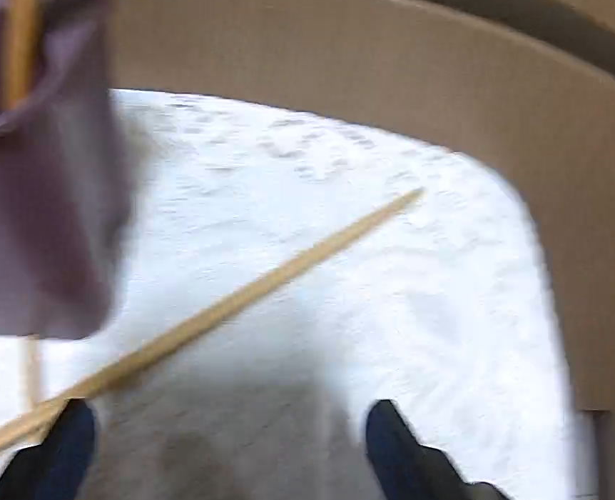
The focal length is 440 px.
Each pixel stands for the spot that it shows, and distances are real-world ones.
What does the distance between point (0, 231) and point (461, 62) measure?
21.6cm

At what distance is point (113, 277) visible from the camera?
16.6 cm

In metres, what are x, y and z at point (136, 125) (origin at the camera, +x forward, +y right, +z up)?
(0.212, -0.087, 0.067)

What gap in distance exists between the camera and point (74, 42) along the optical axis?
89mm

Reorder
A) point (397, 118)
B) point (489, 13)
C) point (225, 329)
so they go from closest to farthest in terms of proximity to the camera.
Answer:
point (225, 329) < point (489, 13) < point (397, 118)

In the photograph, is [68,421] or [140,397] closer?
[68,421]

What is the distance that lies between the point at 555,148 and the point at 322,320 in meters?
0.190

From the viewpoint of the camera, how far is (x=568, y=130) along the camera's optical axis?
22.8cm

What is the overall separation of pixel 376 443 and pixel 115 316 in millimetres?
110

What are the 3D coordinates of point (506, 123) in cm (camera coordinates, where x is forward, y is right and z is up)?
(23.1, 11.8, 7.4)

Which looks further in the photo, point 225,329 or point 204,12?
point 204,12

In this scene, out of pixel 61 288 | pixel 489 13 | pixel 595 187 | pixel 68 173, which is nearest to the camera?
pixel 68 173

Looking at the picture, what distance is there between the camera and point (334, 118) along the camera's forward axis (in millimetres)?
237

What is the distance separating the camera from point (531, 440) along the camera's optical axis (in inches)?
6.23

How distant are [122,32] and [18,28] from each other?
134 millimetres

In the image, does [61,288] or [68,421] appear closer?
[68,421]

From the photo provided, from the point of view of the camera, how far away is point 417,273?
0.195m

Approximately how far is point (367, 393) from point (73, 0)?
0.166m

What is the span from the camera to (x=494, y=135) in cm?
23.8

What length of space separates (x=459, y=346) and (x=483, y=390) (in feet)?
0.070

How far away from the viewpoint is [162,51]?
20.5 centimetres

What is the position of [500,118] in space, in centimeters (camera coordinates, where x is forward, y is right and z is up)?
(22.9, 11.3, 7.6)

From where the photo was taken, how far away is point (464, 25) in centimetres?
18.9
